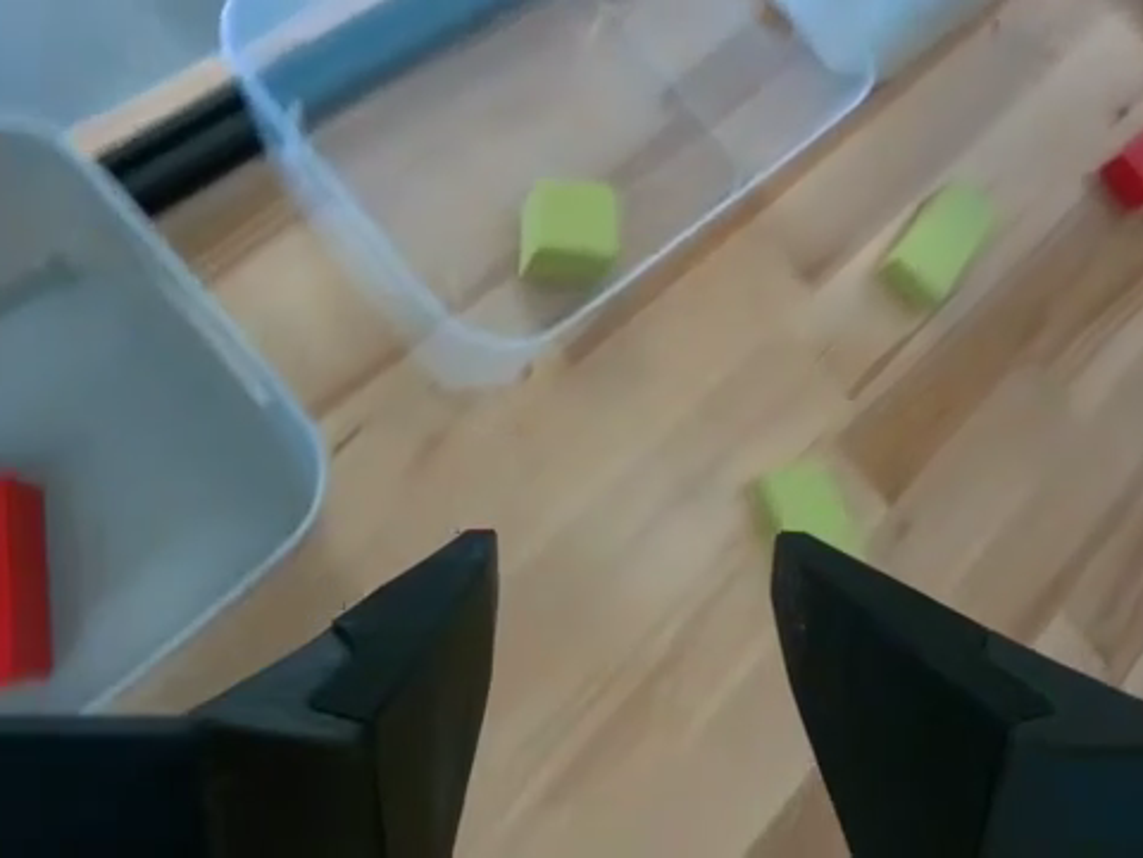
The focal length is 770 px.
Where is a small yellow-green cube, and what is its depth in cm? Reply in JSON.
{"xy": [570, 213], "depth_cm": 28.3}
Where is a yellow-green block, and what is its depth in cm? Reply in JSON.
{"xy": [946, 234], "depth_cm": 35.3}
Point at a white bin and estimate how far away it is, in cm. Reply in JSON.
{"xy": [32, 353], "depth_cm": 25.2}
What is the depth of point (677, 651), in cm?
28.7
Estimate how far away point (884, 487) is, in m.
0.33
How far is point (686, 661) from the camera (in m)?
0.29
